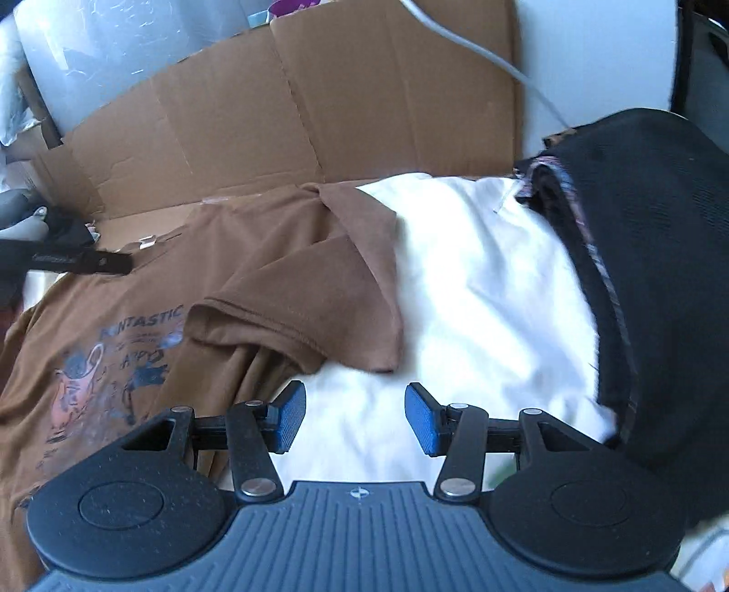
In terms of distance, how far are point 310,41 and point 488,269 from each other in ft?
0.93

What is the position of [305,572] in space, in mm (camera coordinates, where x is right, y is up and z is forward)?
(-8, -37, 36)

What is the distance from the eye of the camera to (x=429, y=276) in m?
0.26

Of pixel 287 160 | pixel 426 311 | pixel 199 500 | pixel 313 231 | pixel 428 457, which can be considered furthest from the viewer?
pixel 287 160

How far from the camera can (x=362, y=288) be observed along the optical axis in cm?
24.6

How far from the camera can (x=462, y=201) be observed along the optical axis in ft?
0.92

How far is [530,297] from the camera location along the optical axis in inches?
9.04

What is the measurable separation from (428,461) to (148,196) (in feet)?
1.88

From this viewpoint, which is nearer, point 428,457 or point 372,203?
point 428,457

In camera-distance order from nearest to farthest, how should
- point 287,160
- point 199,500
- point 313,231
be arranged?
1. point 199,500
2. point 313,231
3. point 287,160

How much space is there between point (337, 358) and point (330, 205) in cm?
15.9

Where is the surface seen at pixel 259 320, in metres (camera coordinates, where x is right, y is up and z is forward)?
(-0.069, -0.007, 0.213)

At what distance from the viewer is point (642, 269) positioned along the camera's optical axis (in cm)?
12.1

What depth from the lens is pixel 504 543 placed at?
0.04 metres

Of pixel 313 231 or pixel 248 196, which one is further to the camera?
pixel 248 196

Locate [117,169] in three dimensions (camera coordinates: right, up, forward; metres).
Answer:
(-0.426, 0.242, 0.421)

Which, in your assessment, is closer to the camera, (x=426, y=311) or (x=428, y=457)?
(x=428, y=457)

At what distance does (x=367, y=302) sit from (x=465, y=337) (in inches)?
2.87

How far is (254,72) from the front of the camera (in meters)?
0.29

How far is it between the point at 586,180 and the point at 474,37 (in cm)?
19.5

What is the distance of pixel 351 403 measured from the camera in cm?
21.3

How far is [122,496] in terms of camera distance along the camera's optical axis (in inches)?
1.68

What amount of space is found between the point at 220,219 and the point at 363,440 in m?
0.31
